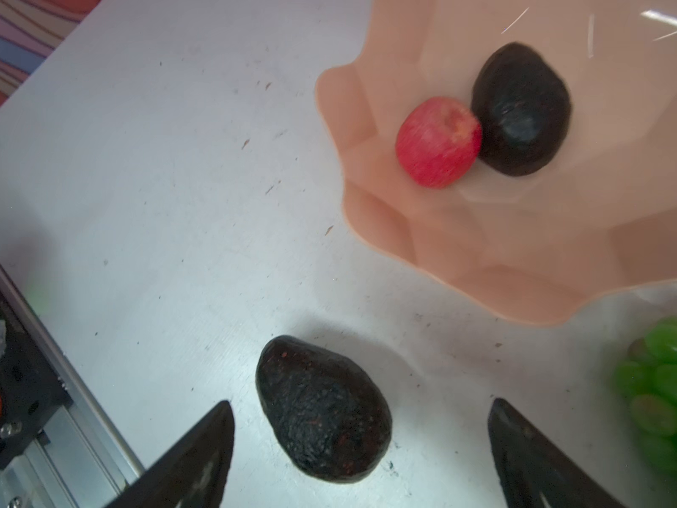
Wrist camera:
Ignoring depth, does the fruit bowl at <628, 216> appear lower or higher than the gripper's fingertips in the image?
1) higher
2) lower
1)
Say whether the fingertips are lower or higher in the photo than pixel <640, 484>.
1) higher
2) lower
1)
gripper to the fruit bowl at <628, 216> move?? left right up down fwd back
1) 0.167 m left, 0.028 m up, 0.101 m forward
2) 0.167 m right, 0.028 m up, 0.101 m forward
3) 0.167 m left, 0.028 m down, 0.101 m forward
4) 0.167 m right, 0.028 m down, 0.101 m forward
2)
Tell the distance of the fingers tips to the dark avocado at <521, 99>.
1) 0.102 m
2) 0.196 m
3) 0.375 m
2)
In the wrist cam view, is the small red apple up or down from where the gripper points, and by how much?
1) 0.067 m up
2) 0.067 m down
1)
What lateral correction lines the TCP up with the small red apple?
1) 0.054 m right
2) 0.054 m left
1)
